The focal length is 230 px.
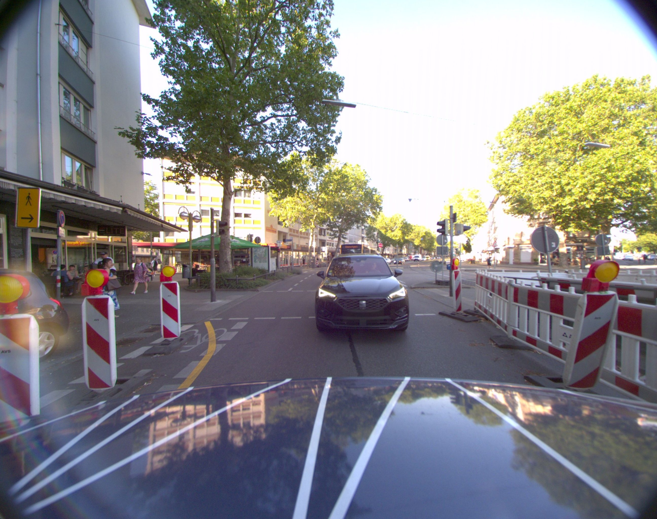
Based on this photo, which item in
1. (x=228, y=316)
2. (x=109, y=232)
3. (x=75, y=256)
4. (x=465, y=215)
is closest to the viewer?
(x=228, y=316)

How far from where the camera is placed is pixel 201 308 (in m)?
7.84

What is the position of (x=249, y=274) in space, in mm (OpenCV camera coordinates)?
(-4366, 693, 12585)

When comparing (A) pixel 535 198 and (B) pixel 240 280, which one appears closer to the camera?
(B) pixel 240 280

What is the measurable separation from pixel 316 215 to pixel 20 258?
2574 centimetres

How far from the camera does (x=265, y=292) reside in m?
11.1

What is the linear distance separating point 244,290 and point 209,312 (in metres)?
3.42

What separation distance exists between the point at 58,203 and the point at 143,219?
13.3 ft

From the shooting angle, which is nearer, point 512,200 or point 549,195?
point 549,195

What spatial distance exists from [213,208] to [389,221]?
5589cm

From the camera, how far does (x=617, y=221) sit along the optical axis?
108 ft

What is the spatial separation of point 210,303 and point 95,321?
6.65m

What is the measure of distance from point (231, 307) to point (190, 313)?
125cm

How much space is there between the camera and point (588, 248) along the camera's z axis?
40.6 m

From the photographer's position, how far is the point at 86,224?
11.8 meters

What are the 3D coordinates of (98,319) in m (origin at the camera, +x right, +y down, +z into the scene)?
(-2.47, 0.62, 2.47)

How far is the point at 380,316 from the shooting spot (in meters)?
3.89

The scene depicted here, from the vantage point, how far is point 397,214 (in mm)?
73358

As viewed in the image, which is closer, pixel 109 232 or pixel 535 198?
pixel 109 232

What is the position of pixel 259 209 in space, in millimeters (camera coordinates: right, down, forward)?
(-9975, -7456, 32652)

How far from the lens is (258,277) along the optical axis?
42.5ft

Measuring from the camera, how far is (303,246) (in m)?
48.0

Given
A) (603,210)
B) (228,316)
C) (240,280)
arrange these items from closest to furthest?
1. (228,316)
2. (240,280)
3. (603,210)
